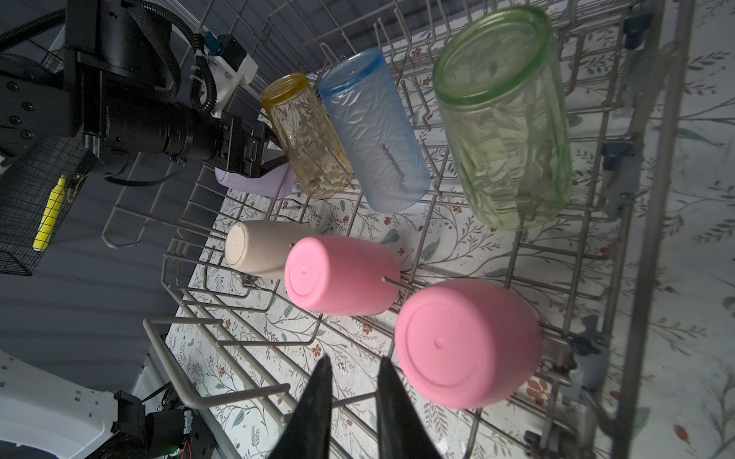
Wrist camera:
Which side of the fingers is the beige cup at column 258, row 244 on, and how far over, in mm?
Left: 107 millimeters
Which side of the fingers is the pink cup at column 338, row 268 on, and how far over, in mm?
Left: 16 millimeters
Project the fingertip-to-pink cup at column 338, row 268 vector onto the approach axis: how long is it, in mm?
108 millimeters
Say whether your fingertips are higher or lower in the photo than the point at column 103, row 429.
Higher
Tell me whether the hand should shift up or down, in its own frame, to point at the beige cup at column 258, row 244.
Down
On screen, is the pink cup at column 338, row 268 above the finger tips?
Yes
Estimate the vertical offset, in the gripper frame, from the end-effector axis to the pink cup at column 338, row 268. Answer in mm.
Down: 34 millimeters
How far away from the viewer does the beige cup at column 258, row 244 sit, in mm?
279 millimeters
